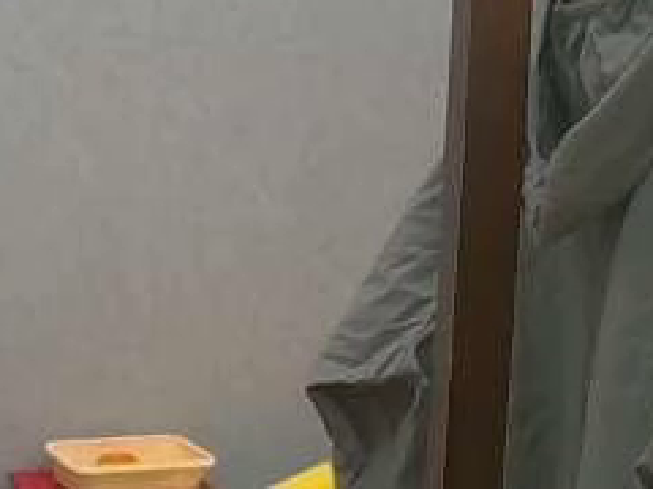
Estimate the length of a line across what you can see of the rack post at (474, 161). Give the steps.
Physical size ~ 4.4 cm
Edges: (445, 160), (521, 164)
Size in pixels = sqrt((521 - 445)**2 + (164 - 160)**2) = 76 px
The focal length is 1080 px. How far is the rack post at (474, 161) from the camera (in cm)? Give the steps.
Distance from the camera = focal length * physical size / size in pixels = 1080 * 4.4 / 76 = 62.5 cm
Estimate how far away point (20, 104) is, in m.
1.992
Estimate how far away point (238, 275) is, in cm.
224.7
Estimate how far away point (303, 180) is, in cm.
229.4
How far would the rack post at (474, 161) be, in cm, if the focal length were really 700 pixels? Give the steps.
Distance from the camera = focal length * physical size / size in pixels = 700 * 4.4 / 76 = 40.5 cm
